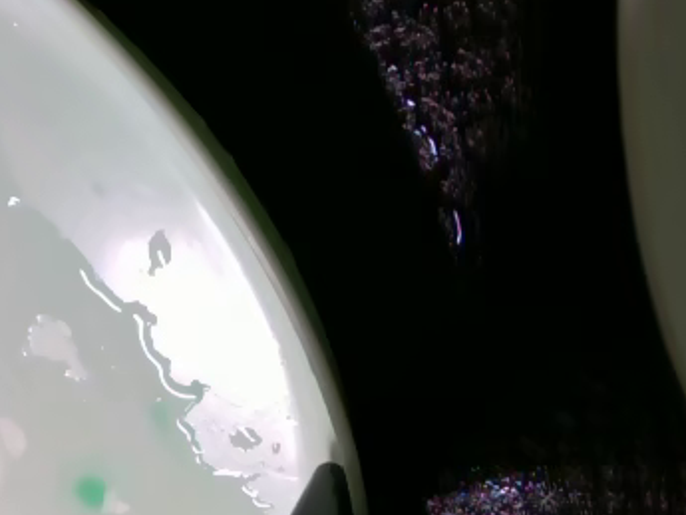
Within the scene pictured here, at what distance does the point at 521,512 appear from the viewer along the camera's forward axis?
91mm

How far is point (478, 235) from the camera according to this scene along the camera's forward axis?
3.10 inches

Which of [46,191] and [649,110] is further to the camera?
[46,191]

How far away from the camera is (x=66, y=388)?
0.335ft

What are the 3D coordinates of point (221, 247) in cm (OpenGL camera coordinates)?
(-1.6, 0.1, -8.5)

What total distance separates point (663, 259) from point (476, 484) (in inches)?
1.66

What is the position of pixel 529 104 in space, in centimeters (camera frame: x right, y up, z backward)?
(2.1, 1.7, -7.1)

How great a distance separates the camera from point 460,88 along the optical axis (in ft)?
0.240

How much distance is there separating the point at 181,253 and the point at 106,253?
0.012 metres

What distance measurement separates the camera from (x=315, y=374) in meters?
0.087

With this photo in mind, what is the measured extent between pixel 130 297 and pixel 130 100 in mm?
28

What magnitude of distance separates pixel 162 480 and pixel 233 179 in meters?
0.052

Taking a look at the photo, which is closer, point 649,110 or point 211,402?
point 649,110

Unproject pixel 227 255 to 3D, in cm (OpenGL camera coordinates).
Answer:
(-1.5, 0.0, -8.5)

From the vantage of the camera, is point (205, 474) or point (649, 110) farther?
point (205, 474)

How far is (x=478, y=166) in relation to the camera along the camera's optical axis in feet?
0.248

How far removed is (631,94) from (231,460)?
73 millimetres

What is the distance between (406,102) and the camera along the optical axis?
76 mm

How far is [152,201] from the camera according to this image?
8.6 cm

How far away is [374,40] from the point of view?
74 mm
